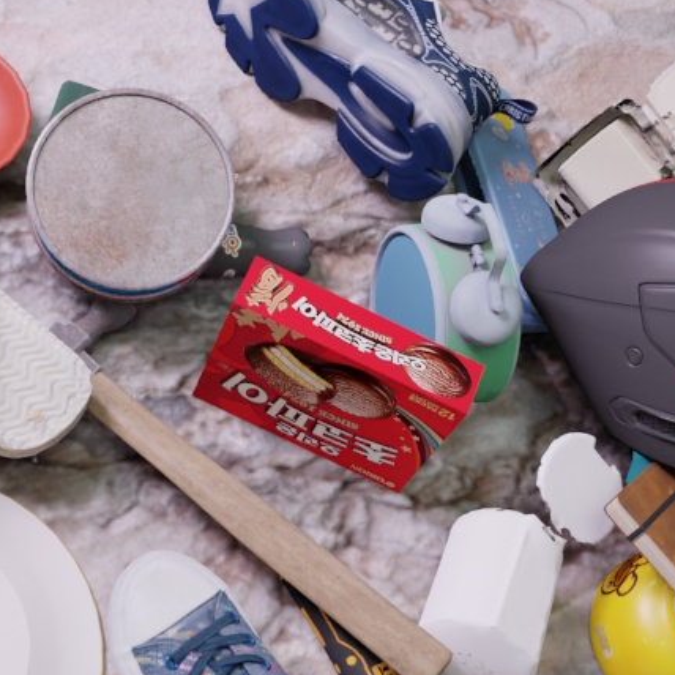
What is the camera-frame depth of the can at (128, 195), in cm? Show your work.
Edges: (128, 89), (128, 302)
Actual span across the line of sight ≈ 13.6 cm
Span in the image = 302 − 89 = 213 px
Focal length ≈ 1450 px
Distance = focal length × actual span ÷ span in the image = 1450 × 13.6 ÷ 213 = 92.6 cm
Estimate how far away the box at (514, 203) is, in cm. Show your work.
Edges: (476, 126), (544, 330)
Actual span across the line of sight ≈ 15.9 cm
Span in the image = √((544 − 476)² + (330 − 126)²) = 215 px
Distance = focal length × actual span ÷ span in the image = 1450 × 15.9 ÷ 215 = 107.2 cm
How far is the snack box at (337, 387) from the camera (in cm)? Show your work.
Edges: (223, 321), (454, 430)
Actual span across the line of sight ≈ 16.1 cm
Span in the image = √((454 − 223)² + (430 − 321)²) = 255 px
Distance = focal length × actual span ÷ span in the image = 1450 × 16.1 ÷ 255 = 91.5 cm
